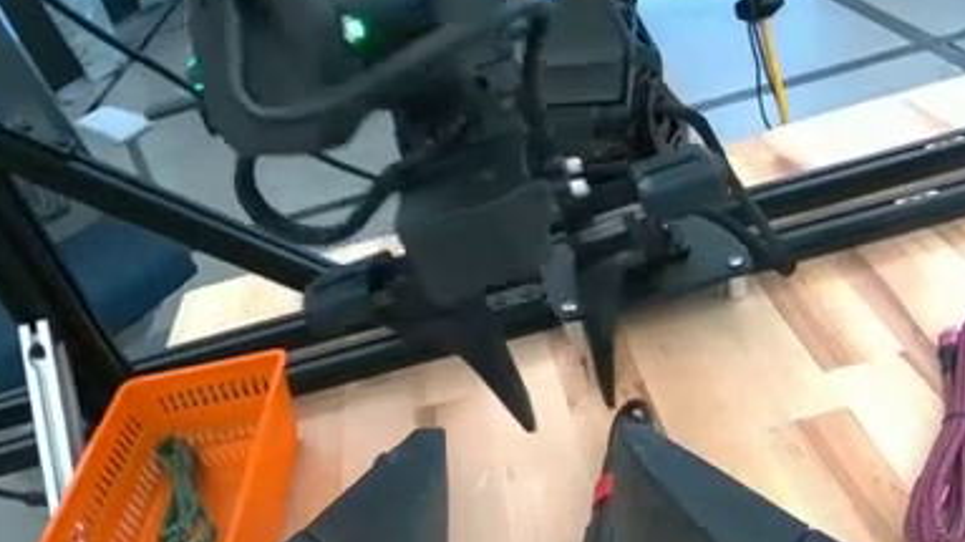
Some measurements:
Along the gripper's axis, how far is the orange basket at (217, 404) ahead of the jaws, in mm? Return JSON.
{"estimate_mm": 362}
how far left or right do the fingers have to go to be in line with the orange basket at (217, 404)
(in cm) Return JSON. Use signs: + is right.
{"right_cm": -16.2}
